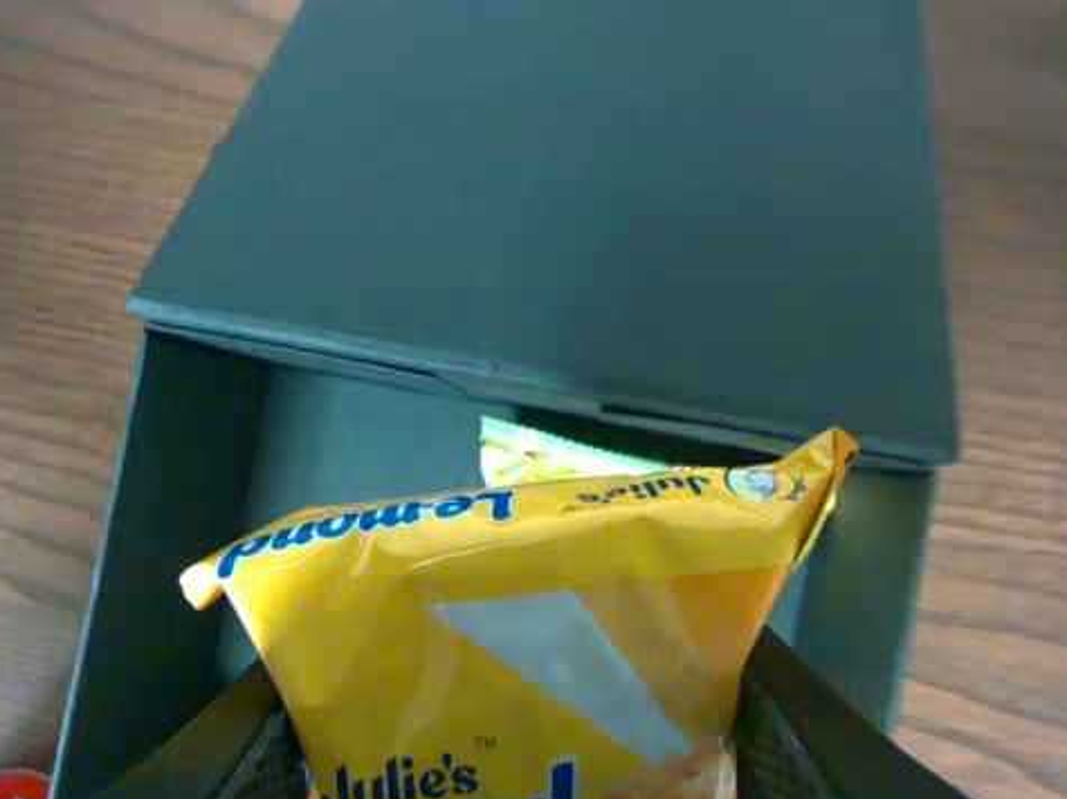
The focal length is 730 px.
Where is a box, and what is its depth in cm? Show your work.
Location: (558, 214)
Edges: (133, 402), (951, 402)
Span in the image = 951 - 133 = 818 px
Real span: about 19.6 cm
Distance = focal length * real span / span in the image = 730 * 19.6 / 818 = 17.5 cm
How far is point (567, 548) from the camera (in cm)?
7.0
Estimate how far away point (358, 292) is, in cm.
18.1
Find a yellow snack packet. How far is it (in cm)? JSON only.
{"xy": [504, 631], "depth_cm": 7.0}
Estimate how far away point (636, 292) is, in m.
0.179
